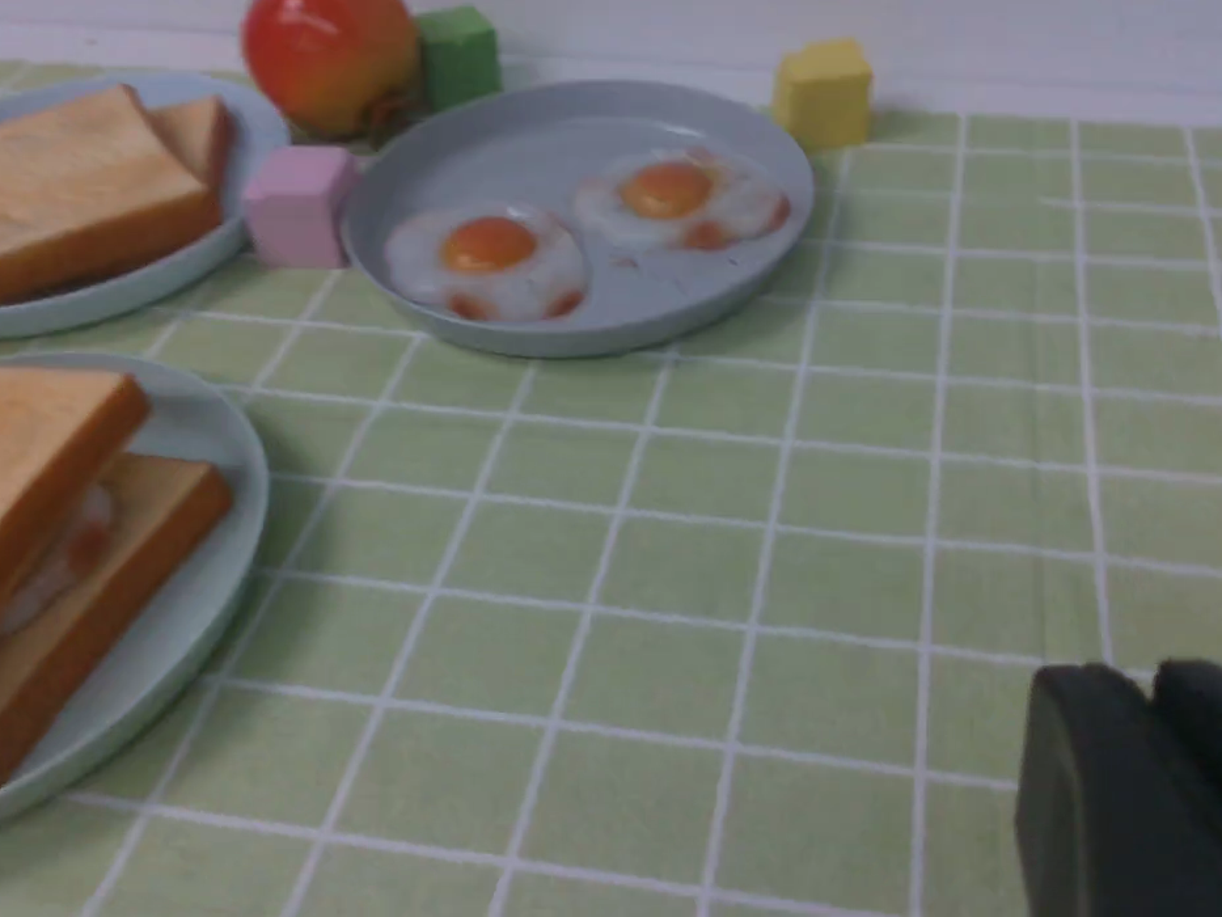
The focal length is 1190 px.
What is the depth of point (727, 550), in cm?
35.8
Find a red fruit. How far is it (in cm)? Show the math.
Pixel: (330, 41)
Endpoints: (244, 56), (418, 56)
Apparent size = 418 − 244 = 174 px
Actual size ≈ 7.3 cm
Distance from the camera = focal length × actual size / apparent size = 1190 × 7.3 / 174 = 49.9 cm
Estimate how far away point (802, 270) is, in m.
0.465
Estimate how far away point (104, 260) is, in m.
0.452
